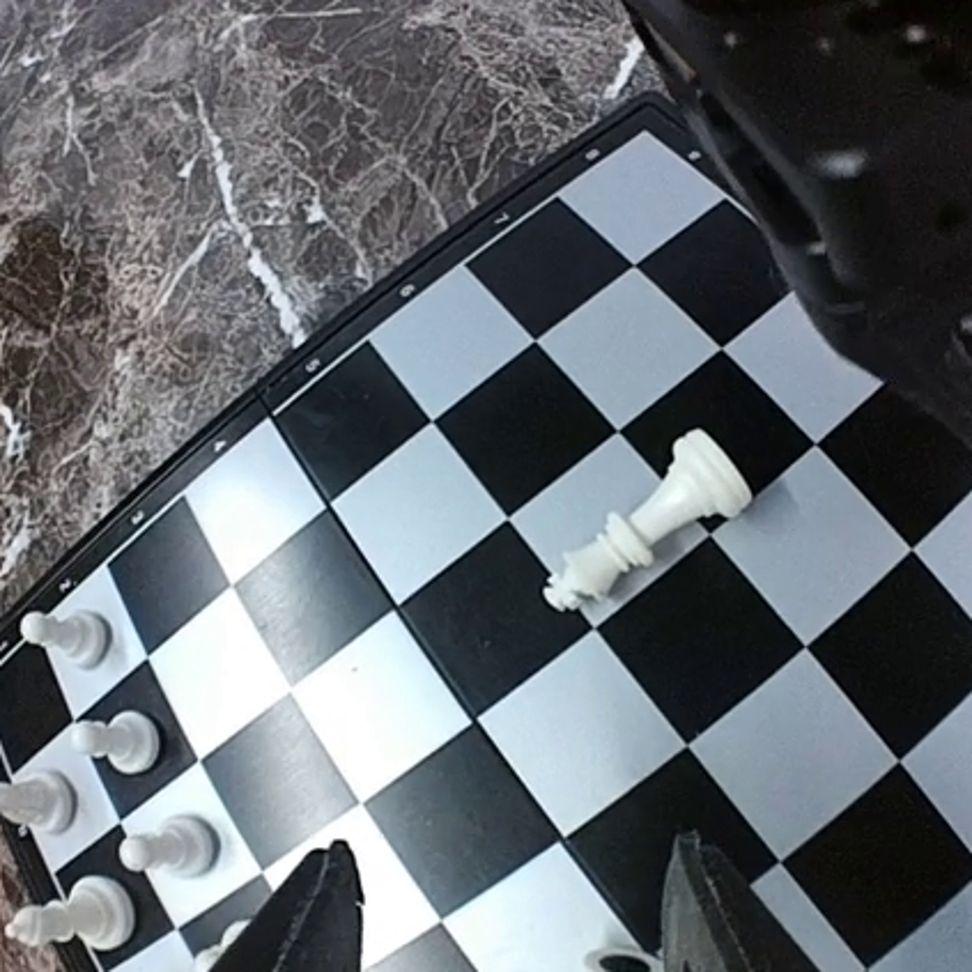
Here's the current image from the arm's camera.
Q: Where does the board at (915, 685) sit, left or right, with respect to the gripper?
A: I'd say right.
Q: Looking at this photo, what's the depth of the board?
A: About 14.4 cm from the camera.
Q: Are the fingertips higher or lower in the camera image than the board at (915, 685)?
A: The fingertips are lower in the camera image.
